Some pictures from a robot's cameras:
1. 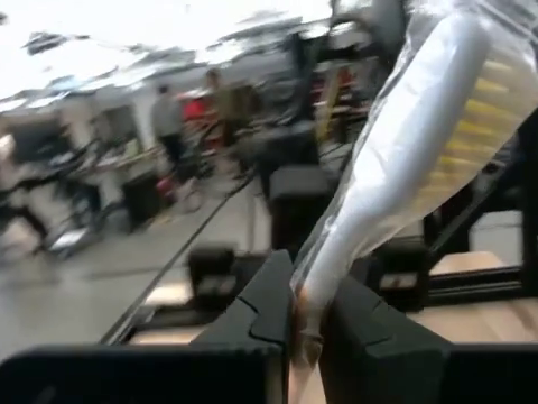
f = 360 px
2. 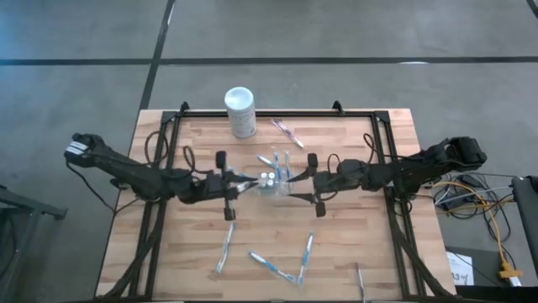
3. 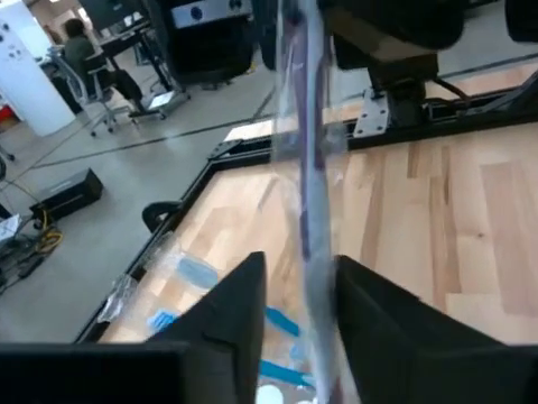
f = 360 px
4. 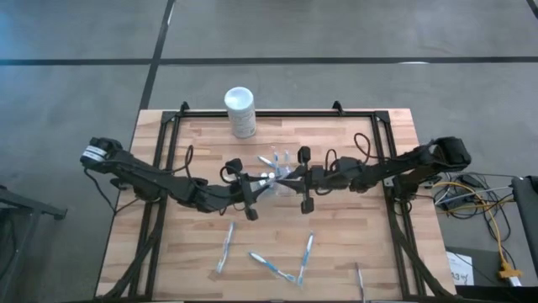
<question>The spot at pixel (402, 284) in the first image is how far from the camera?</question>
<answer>1.0 ft</answer>
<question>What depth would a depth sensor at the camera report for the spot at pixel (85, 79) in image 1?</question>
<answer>14.7 ft</answer>
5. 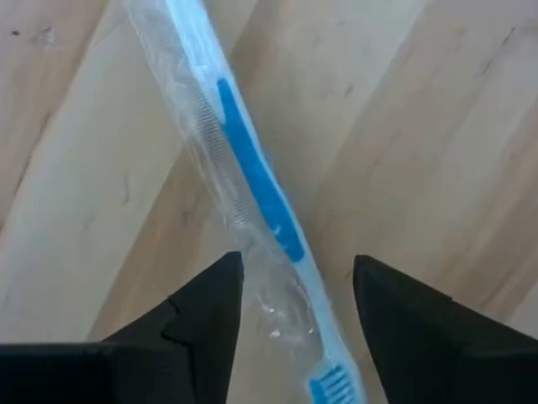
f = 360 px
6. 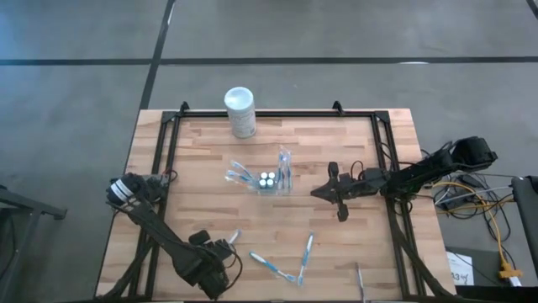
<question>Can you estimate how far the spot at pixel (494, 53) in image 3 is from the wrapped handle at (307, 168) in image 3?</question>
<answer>9.8 ft</answer>
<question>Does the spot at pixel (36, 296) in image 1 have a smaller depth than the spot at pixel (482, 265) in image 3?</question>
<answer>no</answer>
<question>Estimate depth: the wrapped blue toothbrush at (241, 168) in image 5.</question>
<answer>0.4 ft</answer>
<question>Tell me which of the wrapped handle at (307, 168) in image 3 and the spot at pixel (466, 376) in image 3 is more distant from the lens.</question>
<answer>the wrapped handle at (307, 168) in image 3</answer>
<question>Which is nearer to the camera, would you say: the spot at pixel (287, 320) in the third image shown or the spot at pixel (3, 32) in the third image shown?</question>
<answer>the spot at pixel (287, 320) in the third image shown</answer>
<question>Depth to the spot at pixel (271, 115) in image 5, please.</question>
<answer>0.4 ft</answer>
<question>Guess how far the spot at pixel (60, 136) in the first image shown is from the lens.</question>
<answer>12.7 ft</answer>
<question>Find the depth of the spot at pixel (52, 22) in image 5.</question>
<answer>0.4 ft</answer>
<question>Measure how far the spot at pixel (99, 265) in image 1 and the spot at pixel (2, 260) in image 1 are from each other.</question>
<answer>5.3 ft</answer>
